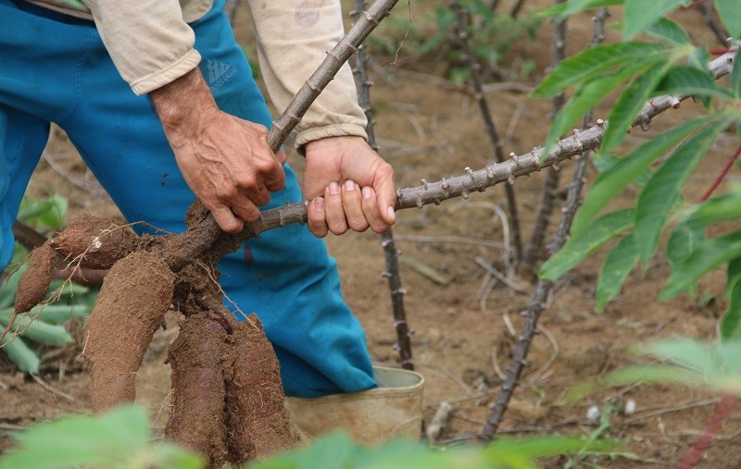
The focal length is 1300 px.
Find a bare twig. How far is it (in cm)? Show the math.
Location: (432, 191)
Edges: (168, 261), (728, 71)
Span in pixels = sqrt((728 - 168)^2 + (261 - 71)^2) = 591 px
Real span: about 60.5 cm
Distance = focal length * real span / span in pixels = 1300 * 60.5 / 591 = 133.1 cm
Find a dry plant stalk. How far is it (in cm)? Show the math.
Location: (544, 286)
Edges: (492, 438), (607, 12)
Span in pixels = sqrt((607 - 492)^2 + (438 - 12)^2) = 441 px
Real span: about 55.8 cm
Distance = focal length * real span / span in pixels = 1300 * 55.8 / 441 = 164.5 cm
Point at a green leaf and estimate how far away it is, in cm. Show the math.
Location: (669, 188)
Edges: (641, 260), (713, 123)
Span in pixels = sqrt((713 - 641)^2 + (260 - 123)^2) = 155 px
Real span: about 11.4 cm
Distance = focal length * real span / span in pixels = 1300 * 11.4 / 155 = 95.6 cm
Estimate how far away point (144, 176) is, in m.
1.49
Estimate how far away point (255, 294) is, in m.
1.56
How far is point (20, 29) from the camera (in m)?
1.38
